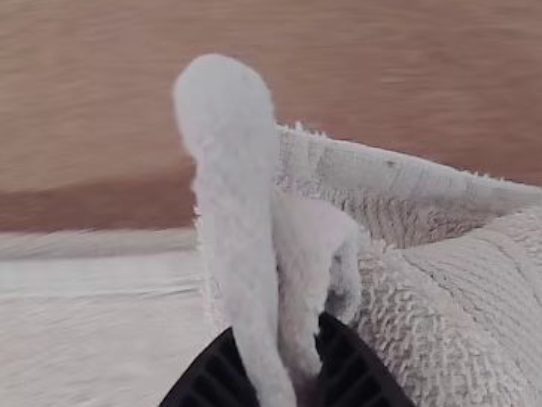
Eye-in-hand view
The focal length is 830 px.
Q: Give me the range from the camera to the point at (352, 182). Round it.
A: Close to 8in.
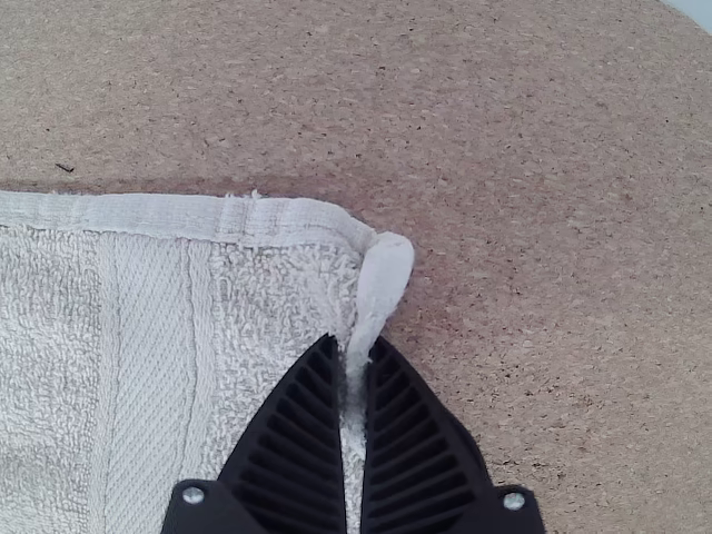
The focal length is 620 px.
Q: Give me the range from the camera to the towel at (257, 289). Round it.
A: Close to 5in.
